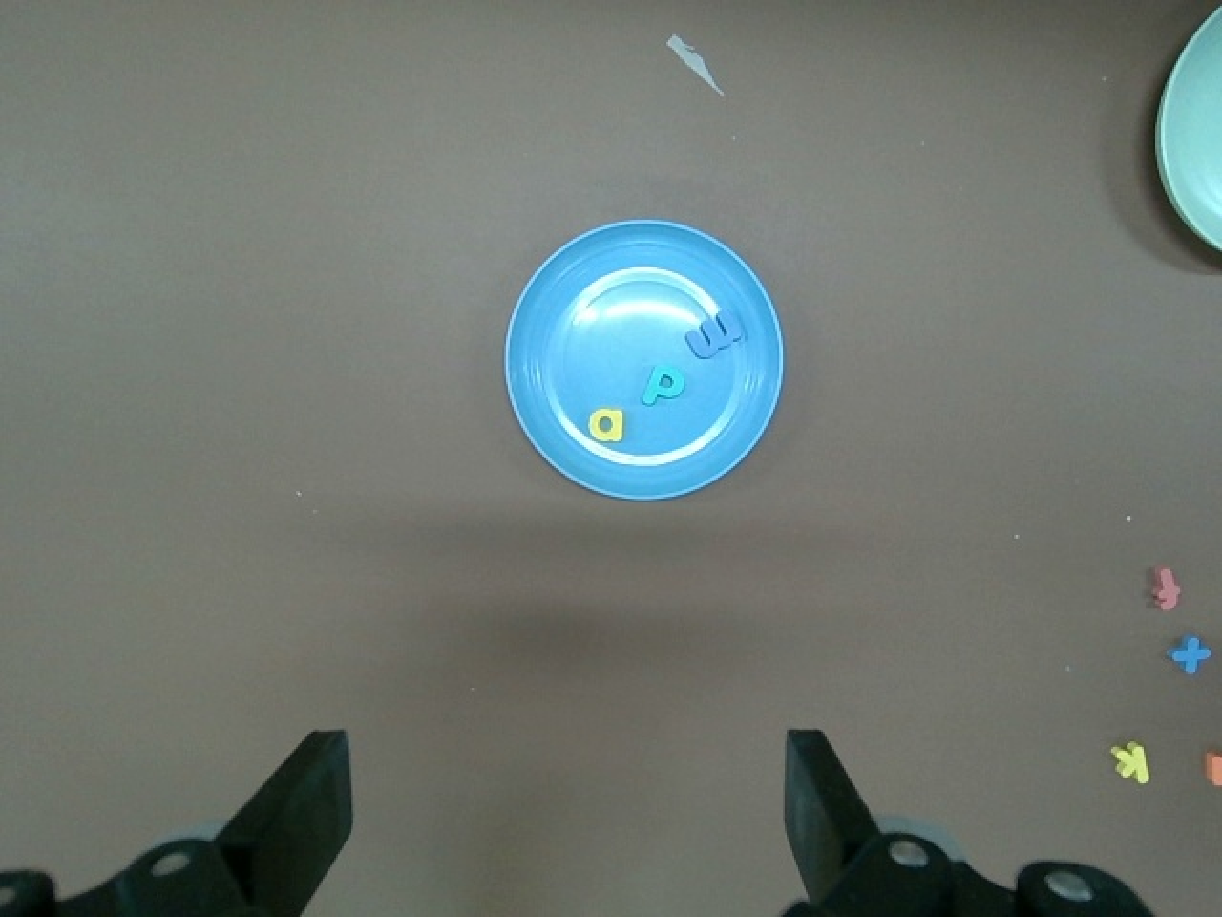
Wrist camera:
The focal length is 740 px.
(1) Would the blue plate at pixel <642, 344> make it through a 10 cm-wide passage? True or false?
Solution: false
